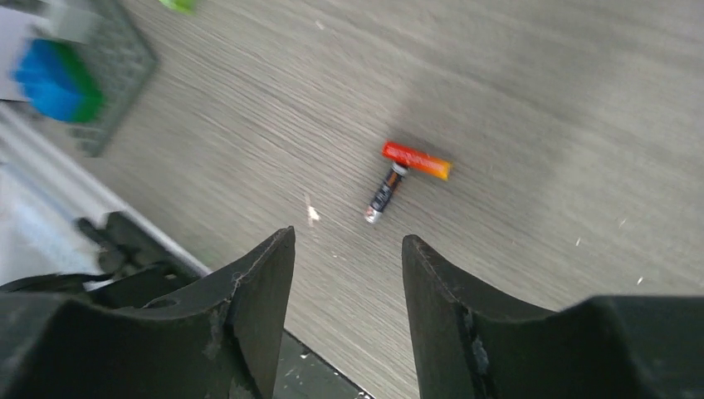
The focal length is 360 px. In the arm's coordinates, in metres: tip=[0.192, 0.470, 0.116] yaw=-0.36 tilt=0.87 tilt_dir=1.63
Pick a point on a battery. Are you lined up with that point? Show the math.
Battery: pixel (392, 182)
Spot straight below the gripper: (411, 213)
Error right in the picture: about -0.010 m
Error up in the picture: about 0.020 m
Picture right, in the arm's axes = (cos(yaw), sin(yaw)) = (cos(-0.36), sin(-0.36)) = (0.936, -0.352)
Picture up, in the arm's axes = (-sin(yaw), cos(yaw)) = (0.352, 0.936)
Move = error right * picture right + error up * picture up = -0.010 * (0.936, -0.352) + 0.020 * (0.352, 0.936) = (-0.002, 0.022) m
New position = tip + move = (0.192, 0.470) + (-0.002, 0.022) = (0.190, 0.492) m
Distance to move = sqrt((-0.002)^2 + 0.022^2) = 0.022 m
Lined up (within 0.02 m)? 0.022 >= 0.02, so no
